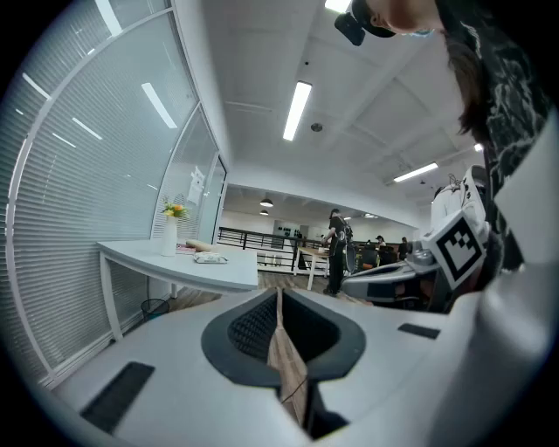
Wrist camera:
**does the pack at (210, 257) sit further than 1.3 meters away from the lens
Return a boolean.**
False

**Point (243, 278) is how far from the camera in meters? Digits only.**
0.6

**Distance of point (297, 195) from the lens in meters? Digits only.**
3.6

